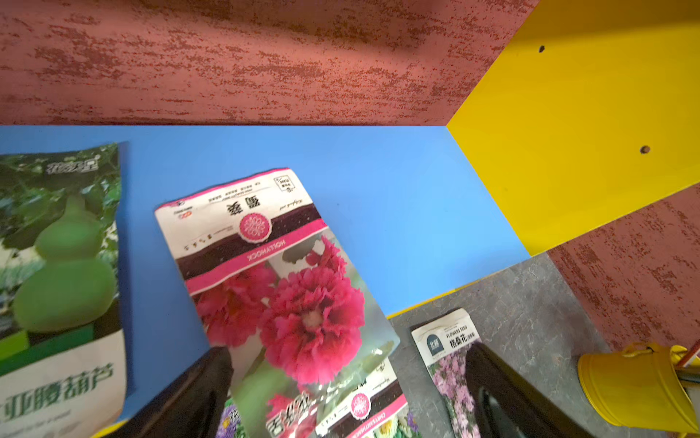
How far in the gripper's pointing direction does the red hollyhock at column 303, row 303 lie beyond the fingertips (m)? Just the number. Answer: 0.070
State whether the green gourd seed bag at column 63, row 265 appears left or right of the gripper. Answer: left
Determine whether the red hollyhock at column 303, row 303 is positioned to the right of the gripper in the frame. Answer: No.
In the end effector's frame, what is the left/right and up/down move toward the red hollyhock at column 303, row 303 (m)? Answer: left by 0.032 / down by 0.044
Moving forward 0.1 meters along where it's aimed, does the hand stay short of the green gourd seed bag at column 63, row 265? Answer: No.
